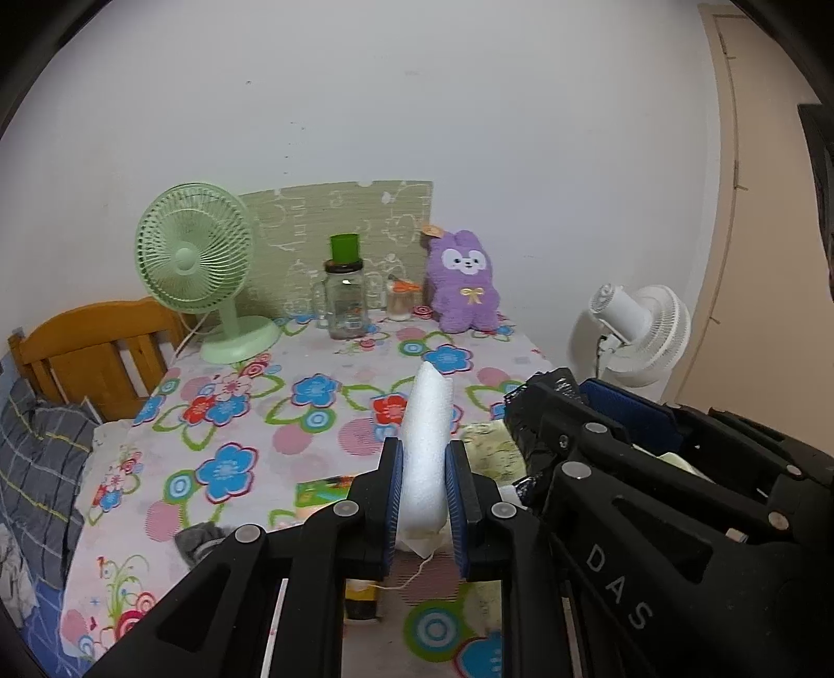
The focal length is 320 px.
[request] Hey, can you tell me if the purple plush is wider than 200 mm?
[reply] no
[request] is the purple plush down or up from the white foam roll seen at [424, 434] in the frame
[reply] up
[request] The white foam roll is the destination. Which way should the flower-printed cloth seen at [221, 443] be pushed: left or right?
[reply] right
[request] When the purple plush is moved to the flower-printed cloth seen at [221, 443], is the motion up or down in the image?
[reply] down
[request] Toward which side of the frame must the purple plush be moved to get to the flower-printed cloth seen at [221, 443]? Say left or right.
[reply] left
